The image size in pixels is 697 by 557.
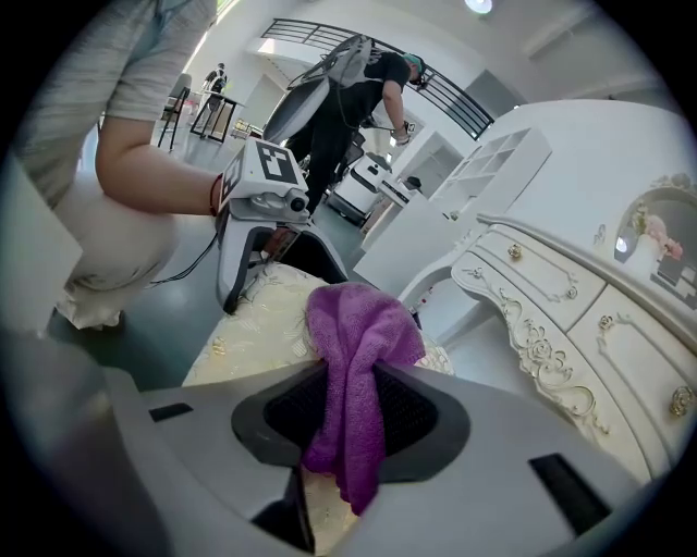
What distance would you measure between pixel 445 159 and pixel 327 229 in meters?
3.361

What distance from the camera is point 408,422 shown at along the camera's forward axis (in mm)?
65

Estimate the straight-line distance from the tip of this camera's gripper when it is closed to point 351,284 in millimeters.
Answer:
58

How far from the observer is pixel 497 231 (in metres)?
0.364

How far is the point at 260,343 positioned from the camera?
98 millimetres

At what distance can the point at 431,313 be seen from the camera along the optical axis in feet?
3.444

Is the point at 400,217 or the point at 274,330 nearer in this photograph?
the point at 274,330

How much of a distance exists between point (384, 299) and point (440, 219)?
46.28 inches

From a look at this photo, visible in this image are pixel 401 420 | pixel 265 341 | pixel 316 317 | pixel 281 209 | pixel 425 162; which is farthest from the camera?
pixel 425 162

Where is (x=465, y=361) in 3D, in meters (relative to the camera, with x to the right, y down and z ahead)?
(0.528, 0.382, 0.627)

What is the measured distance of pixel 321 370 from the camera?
3.60 inches

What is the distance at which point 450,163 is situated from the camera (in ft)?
9.401

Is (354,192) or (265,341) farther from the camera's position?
(354,192)

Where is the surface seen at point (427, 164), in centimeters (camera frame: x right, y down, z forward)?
(178.2, -270.2, 321.2)

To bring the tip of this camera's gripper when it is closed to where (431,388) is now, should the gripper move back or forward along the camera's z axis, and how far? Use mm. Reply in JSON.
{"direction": "back", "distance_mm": 45}

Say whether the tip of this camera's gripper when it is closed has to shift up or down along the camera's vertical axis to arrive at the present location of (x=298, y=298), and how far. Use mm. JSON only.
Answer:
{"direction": "up", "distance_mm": 35}

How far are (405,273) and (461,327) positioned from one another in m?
0.653

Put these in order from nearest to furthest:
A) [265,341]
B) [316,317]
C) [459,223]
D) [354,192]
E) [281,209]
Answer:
[265,341] < [316,317] < [281,209] < [459,223] < [354,192]

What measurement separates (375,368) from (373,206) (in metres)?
2.625

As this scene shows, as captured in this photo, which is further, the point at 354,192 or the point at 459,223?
the point at 354,192

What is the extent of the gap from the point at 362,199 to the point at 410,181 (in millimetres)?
867

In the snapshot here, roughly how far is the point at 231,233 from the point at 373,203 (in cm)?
256.7

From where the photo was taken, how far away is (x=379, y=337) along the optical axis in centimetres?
10.9

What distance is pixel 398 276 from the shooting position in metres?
1.289

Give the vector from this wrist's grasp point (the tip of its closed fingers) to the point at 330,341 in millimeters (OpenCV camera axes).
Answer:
(-8, -10, 3)

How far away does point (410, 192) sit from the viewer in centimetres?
104.3

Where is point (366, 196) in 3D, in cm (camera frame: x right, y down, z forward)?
(22.5, -126.0, 233.0)
